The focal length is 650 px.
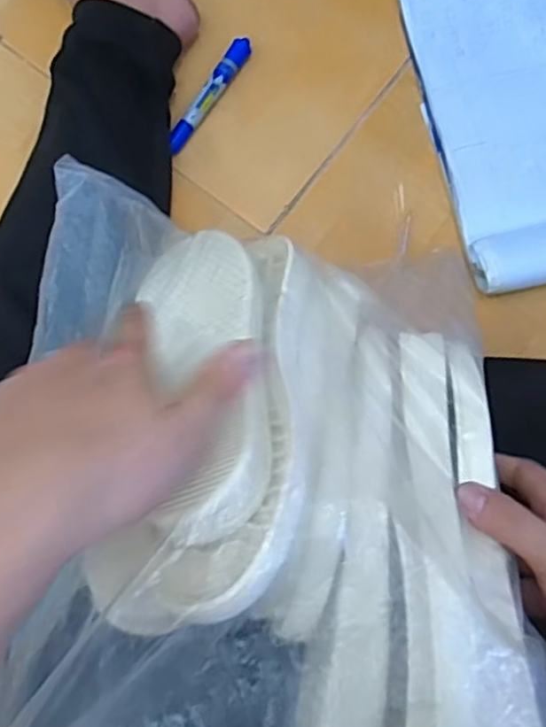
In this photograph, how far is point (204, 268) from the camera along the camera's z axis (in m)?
0.463

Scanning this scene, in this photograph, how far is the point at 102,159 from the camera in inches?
19.89

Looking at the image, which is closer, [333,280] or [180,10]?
[333,280]

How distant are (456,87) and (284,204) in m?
0.202

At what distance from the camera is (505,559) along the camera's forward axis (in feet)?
1.166

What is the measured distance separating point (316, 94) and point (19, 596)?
513 millimetres

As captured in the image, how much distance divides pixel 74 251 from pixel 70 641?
0.770 ft

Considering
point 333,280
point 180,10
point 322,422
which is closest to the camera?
point 322,422

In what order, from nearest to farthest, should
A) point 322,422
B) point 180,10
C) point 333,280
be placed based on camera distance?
point 322,422 < point 333,280 < point 180,10

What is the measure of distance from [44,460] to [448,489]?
216 mm

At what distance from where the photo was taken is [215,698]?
0.318 m

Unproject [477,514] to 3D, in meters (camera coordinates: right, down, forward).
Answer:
(0.108, 0.077, 0.362)

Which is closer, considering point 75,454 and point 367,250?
point 75,454

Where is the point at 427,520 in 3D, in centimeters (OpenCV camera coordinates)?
(8.0, 7.9, 35.5)

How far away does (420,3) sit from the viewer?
1.965 feet

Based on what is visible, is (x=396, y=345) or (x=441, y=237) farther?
(x=441, y=237)

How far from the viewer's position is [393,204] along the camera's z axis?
0.583 metres

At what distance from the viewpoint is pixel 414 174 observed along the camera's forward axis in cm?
58.9

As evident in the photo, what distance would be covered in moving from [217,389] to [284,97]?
0.404 m

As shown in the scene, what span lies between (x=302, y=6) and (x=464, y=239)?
11.14 inches

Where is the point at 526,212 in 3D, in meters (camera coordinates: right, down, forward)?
(0.226, -0.136, 0.571)

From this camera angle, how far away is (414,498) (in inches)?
14.42

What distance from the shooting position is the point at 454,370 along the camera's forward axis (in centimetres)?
42.7
